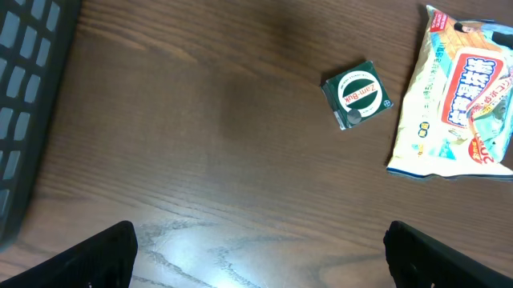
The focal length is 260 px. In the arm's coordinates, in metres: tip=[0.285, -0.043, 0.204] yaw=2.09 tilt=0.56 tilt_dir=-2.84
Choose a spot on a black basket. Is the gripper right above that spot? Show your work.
Black basket: at (38, 21)
Where the gripper would land: (233, 189)
Gap right in the image ≈ -0.178 m
Gap up in the image ≈ 0.154 m
Image right, in the arm's axes = (cos(yaw), sin(yaw)) = (cos(2.09), sin(2.09)) = (-0.496, 0.868)
Image up, in the arm's axes = (-sin(yaw), cos(yaw)) = (-0.868, -0.496)
Move = gap right × image right + gap up × image up = -0.178 × (-0.496, 0.868) + 0.154 × (-0.868, -0.496) = (-0.045, -0.231) m
New position = tip + move = (0.285, -0.043) + (-0.045, -0.231) = (0.240, -0.274) m
Length of the move = √((-0.045)² + (-0.231)²) = 0.235 m
Lined up (within 0.02 m)? 0.235 ≥ 0.02, so no
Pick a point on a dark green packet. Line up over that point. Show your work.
Dark green packet: at (353, 90)
Where the gripper would land: (233, 189)
Gap right in the image ≈ 0.135 m
Gap up in the image ≈ 0.116 m
Image right, in the arm's axes = (cos(yaw), sin(yaw)) = (cos(2.09), sin(2.09)) = (-0.496, 0.868)
Image up, in the arm's axes = (-sin(yaw), cos(yaw)) = (-0.868, -0.496)
Move = gap right × image right + gap up × image up = 0.135 × (-0.496, 0.868) + 0.116 × (-0.868, -0.496) = (-0.168, 0.060) m
New position = tip + move = (0.285, -0.043) + (-0.168, 0.060) = (0.117, 0.017) m
Length of the move = √((-0.168)² + 0.060²) = 0.178 m
Already lined up (within 0.02 m)? 0.178 ≥ 0.02, so no
